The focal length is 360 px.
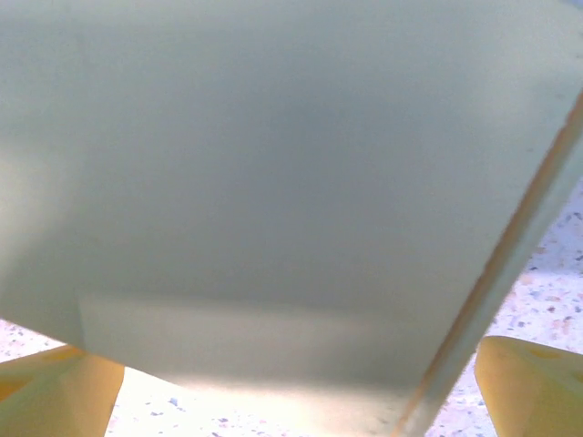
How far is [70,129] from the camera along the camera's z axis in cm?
6.9

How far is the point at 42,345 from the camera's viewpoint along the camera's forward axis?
0.127 metres

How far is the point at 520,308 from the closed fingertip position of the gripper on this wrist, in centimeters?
7.9

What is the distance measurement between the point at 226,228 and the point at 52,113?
0.133ft

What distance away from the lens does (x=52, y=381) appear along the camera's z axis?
0.226ft

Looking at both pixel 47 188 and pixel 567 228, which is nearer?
pixel 47 188

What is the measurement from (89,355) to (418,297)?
7.5cm

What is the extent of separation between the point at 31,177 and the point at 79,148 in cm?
1.2

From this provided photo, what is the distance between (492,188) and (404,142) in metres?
0.020

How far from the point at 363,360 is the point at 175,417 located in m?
0.090

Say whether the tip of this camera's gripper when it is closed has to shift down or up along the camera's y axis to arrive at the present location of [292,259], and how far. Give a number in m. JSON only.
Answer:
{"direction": "up", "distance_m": 0.027}

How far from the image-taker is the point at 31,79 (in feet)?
0.222

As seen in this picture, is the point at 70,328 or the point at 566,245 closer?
the point at 70,328

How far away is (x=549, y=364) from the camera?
72 mm

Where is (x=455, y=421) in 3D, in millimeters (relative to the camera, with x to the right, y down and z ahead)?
(59, 72, 128)

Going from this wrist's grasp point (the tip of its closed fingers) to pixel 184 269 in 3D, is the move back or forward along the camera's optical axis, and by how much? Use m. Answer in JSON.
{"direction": "back", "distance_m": 0.018}

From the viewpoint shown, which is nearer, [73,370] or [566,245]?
[73,370]

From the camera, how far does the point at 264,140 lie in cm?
6.9

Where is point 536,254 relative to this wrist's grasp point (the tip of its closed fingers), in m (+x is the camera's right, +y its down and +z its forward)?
(0.078, -0.024, 0.021)

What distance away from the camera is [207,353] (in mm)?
79

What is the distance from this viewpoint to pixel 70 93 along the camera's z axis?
2.67 inches

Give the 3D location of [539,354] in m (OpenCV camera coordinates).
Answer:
(0.054, 0.029, 0.078)

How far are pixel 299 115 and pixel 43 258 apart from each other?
62 mm

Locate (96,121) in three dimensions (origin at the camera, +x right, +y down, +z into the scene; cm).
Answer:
(-3.8, -2.0, 6.9)

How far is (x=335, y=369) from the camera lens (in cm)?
7.8
